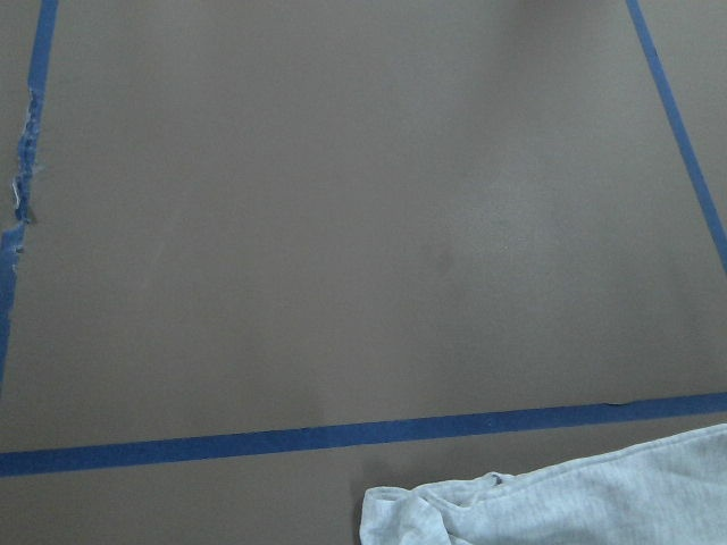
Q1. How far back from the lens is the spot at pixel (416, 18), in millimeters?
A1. 355 mm

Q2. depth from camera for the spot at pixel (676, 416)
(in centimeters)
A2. 27.5 cm

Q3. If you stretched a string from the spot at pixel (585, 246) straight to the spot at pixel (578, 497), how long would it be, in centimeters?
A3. 13.7 cm

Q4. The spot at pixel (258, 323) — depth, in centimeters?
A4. 26.6 cm

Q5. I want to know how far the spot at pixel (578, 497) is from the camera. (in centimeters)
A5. 24.9 cm

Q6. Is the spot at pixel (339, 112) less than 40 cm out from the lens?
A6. Yes

